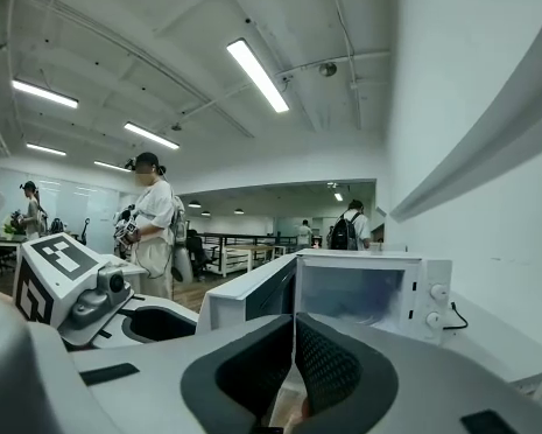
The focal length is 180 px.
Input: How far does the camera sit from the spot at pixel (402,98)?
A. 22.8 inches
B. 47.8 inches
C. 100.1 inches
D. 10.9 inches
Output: B. 47.8 inches
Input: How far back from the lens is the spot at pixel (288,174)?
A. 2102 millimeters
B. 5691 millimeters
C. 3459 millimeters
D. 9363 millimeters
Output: C. 3459 millimeters
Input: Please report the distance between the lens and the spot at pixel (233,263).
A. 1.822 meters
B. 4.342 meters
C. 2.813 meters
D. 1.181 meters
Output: B. 4.342 meters
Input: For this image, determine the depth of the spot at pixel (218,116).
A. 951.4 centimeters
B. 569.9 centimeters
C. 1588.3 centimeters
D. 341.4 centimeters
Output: D. 341.4 centimeters
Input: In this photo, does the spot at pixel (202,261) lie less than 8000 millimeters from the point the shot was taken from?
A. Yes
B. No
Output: A. Yes
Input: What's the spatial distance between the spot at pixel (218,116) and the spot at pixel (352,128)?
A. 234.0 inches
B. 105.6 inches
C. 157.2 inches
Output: B. 105.6 inches
